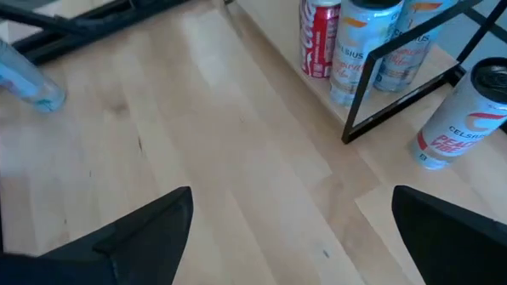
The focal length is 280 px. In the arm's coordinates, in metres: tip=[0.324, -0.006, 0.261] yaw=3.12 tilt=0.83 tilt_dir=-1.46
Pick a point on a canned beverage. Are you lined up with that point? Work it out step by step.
Canned beverage: at (496, 89)
Where the gripper would land if lowered straight down: (305, 262)
Offset right in the image ~ 0.185 m
Offset up in the image ~ 0.132 m
Image right, in the arm's axes = (cos(yaw), sin(yaw)) = (cos(3.12), sin(3.12)) = (-1.000, 0.022)
Image up, in the arm's axes = (-sin(yaw), cos(yaw)) = (-0.022, -1.000)
Move = offset right * image right + offset up * image up = 0.185 * (-1.000, 0.022) + 0.132 * (-0.022, -1.000) = (-0.188, -0.128) m
New position = tip + move = (0.324, -0.006) + (-0.188, -0.128) = (0.136, -0.134) m
Length of the move = sqrt((-0.188)**2 + (-0.128)**2) = 0.227 m
Lined up (within 0.02 m)? 0.227 >= 0.02, so no
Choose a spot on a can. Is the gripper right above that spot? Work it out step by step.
Can: at (403, 60)
Where the gripper would land if lowered straight down: (305, 262)
Offset right in the image ~ 0.133 m
Offset up in the image ~ 0.216 m
Image right, in the arm's axes = (cos(yaw), sin(yaw)) = (cos(3.12), sin(3.12)) = (-1.000, 0.022)
Image up, in the arm's axes = (-sin(yaw), cos(yaw)) = (-0.022, -1.000)
Move = offset right * image right + offset up * image up = 0.133 * (-1.000, 0.022) + 0.216 * (-0.022, -1.000) = (-0.138, -0.213) m
New position = tip + move = (0.324, -0.006) + (-0.138, -0.213) = (0.186, -0.219) m
Length of the move = sqrt((-0.138)**2 + (-0.213)**2) = 0.254 m
Lined up (within 0.02 m)? 0.254 >= 0.02, so no
